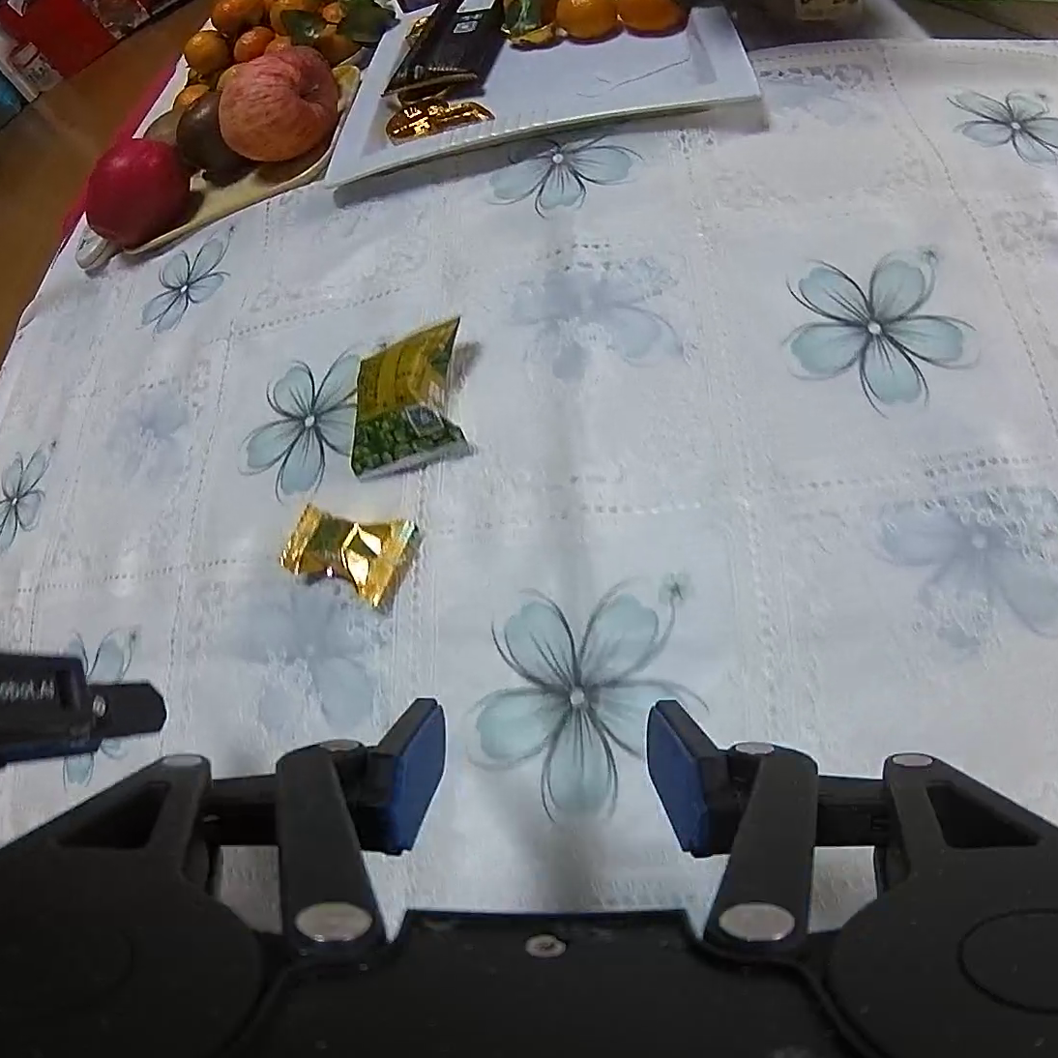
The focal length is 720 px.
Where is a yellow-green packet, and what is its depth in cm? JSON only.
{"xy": [400, 383], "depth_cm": 27.5}
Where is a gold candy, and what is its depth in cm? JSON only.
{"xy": [364, 553], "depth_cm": 26.6}
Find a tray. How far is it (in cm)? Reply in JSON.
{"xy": [562, 86], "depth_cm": 36.6}
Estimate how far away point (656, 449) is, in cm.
26.3
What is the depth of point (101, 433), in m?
0.37
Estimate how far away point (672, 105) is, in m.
0.31
